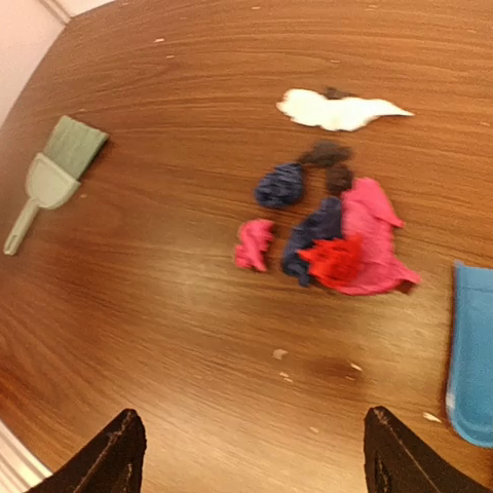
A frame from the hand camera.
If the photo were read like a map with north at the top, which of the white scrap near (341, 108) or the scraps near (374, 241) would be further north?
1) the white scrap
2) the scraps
1) the white scrap

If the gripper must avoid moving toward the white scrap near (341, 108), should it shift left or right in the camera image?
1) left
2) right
1) left

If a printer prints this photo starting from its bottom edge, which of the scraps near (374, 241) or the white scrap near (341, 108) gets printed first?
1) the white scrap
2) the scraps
2) the scraps

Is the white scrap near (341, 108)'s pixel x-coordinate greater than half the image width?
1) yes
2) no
1) yes

